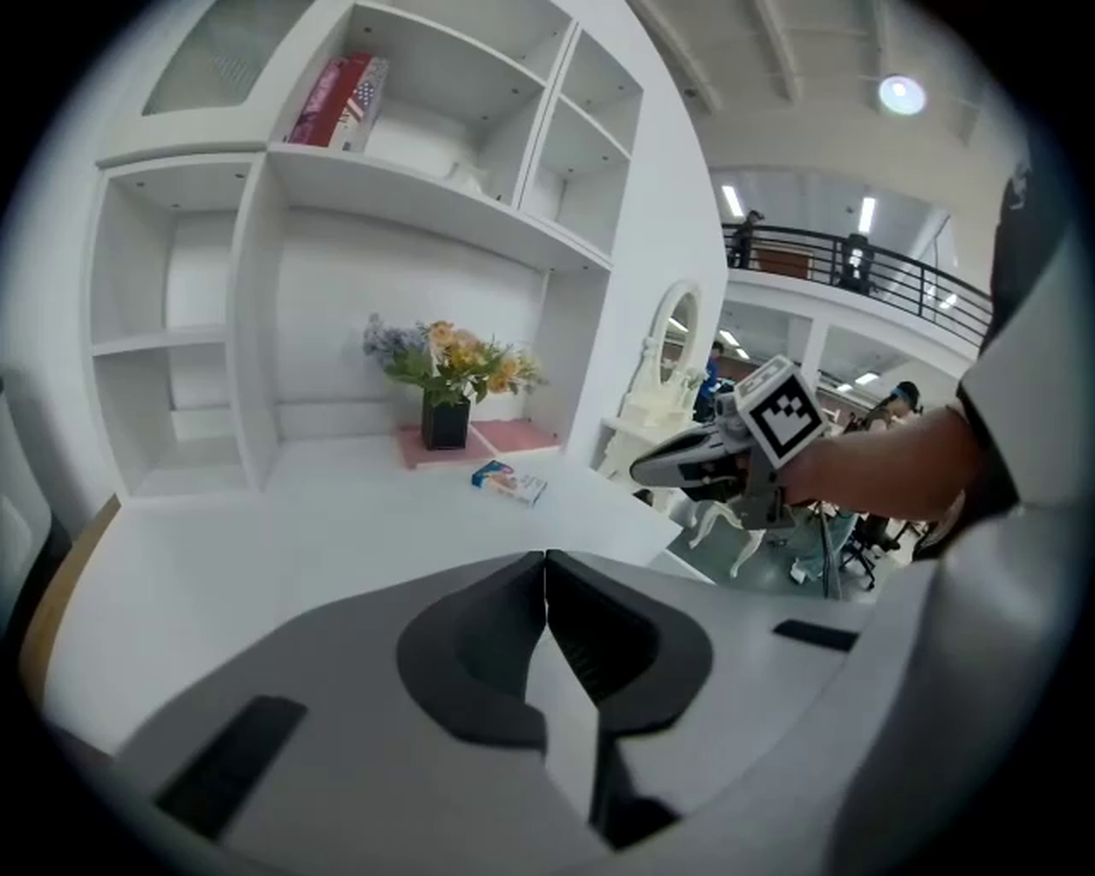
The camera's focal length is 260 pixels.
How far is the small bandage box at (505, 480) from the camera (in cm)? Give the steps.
True size ≈ 13.5 cm
Opposite edges: (478, 470), (540, 493)
Size in pixels = √((540 − 478)² + (493 − 470)²) = 66 px
Depth = focal length × true size / size in pixels = 260 × 13.5 / 66 = 53.2 cm
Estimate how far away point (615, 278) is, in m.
0.595
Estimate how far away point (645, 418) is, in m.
1.225
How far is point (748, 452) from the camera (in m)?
0.194
